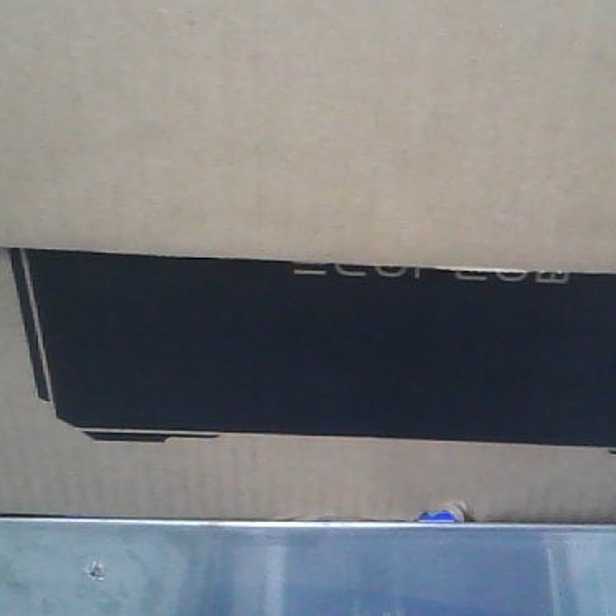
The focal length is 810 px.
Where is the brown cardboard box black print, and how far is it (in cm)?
(86, 258), 24.5 cm
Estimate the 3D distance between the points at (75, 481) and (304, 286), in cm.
11.7
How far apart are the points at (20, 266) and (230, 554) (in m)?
0.134
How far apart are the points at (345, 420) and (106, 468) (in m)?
0.088
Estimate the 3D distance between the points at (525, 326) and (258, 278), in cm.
8.5
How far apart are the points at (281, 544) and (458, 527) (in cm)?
6.6
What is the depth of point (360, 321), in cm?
25.6
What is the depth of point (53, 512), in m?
0.301
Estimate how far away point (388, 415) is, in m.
0.276
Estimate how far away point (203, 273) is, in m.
0.248
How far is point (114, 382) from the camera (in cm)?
26.8
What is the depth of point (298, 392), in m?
0.271
